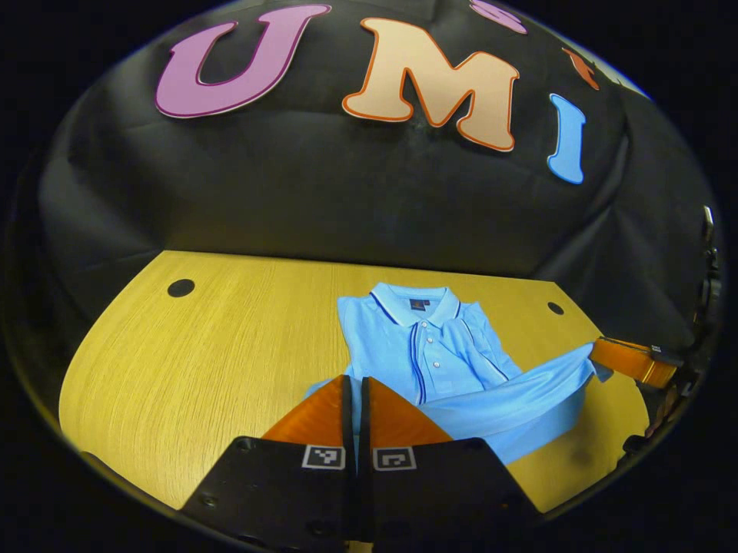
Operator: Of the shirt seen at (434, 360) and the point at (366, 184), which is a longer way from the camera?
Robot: Farther: the point at (366, 184)
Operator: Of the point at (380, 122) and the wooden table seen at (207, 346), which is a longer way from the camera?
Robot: Farther: the point at (380, 122)
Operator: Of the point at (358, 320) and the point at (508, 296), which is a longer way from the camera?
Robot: Farther: the point at (508, 296)
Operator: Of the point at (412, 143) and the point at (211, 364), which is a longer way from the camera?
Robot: Farther: the point at (412, 143)
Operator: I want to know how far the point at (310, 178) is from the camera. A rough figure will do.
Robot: The depth is 363 mm.
